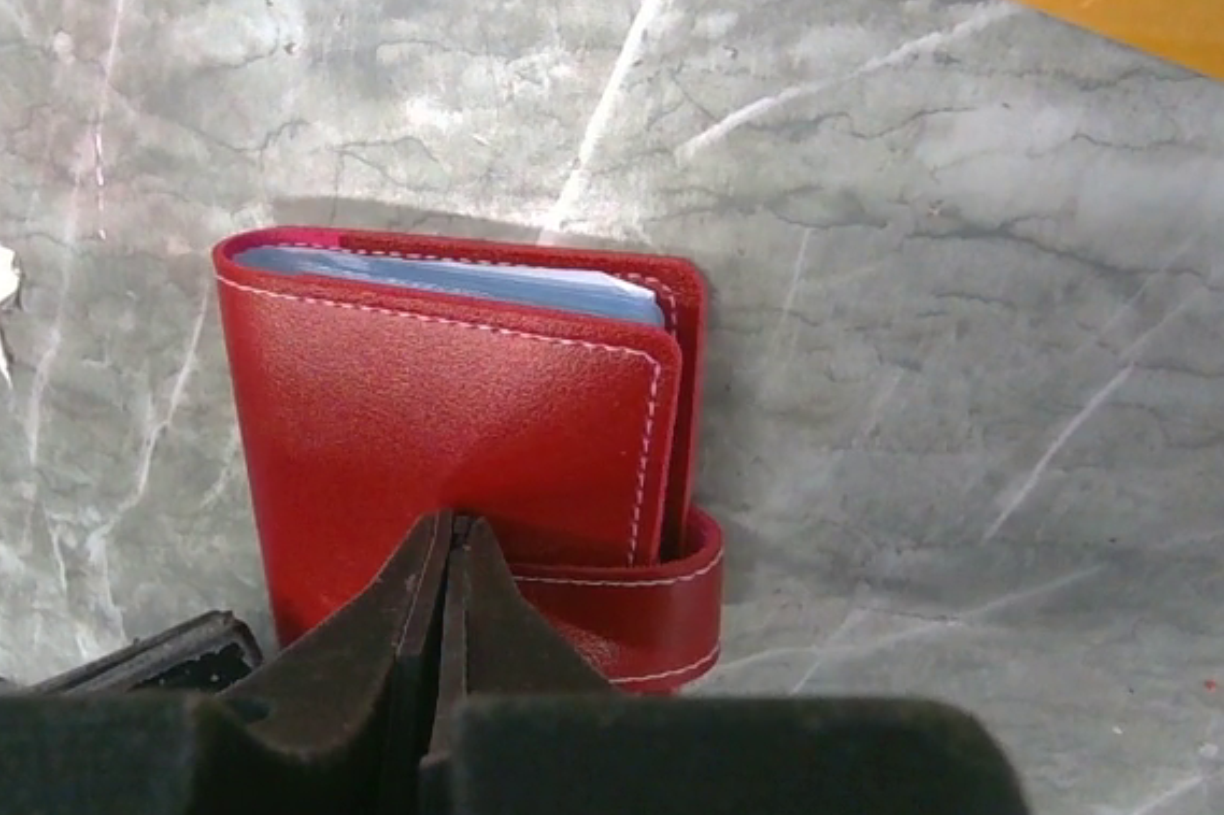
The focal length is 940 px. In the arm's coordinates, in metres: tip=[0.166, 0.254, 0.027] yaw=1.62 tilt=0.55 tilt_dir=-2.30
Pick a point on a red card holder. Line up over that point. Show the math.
Red card holder: at (429, 401)
Going straight down, the gripper lands at: (497, 478)
Gap right in the image ~ -0.002 m
Gap up in the image ~ 0.024 m
Image right, in the arm's axes = (cos(yaw), sin(yaw)) = (cos(1.62), sin(1.62)) = (-0.049, 0.999)
Image up, in the arm's axes = (-sin(yaw), cos(yaw)) = (-0.999, -0.049)
Move = gap right * image right + gap up * image up = -0.002 * (-0.049, 0.999) + 0.024 * (-0.999, -0.049) = (-0.024, -0.003) m
Target = tip + move = (0.166, 0.254) + (-0.024, -0.003) = (0.142, 0.251) m
Length of the move = sqrt((-0.024)**2 + (-0.003)**2) = 0.024 m
Lined up before moving (within 0.02 m)? 0.024 >= 0.02, so no
